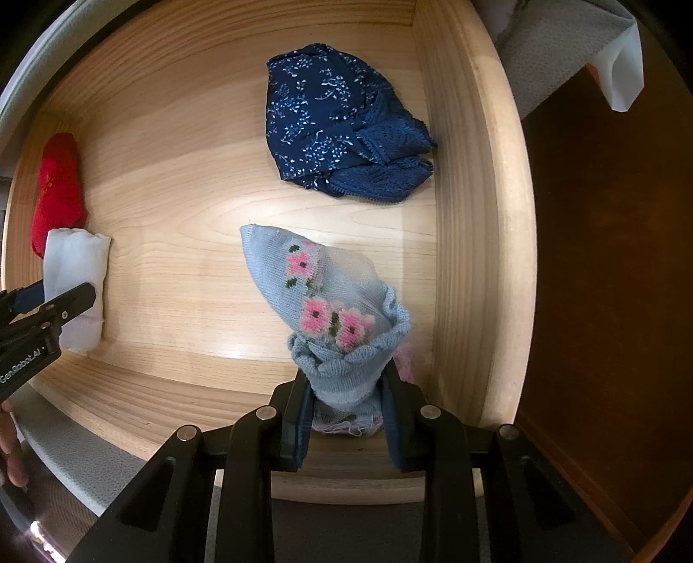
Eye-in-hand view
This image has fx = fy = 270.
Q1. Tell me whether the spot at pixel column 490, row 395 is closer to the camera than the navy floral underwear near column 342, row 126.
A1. Yes.

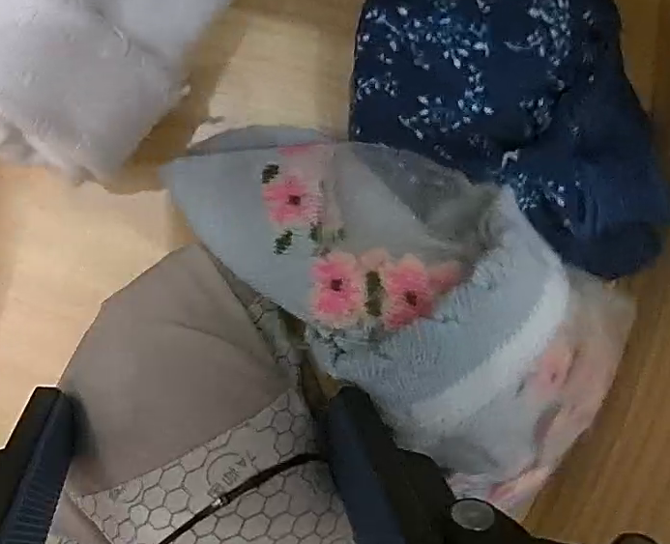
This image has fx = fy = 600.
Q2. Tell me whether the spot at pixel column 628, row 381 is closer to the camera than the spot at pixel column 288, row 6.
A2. Yes.

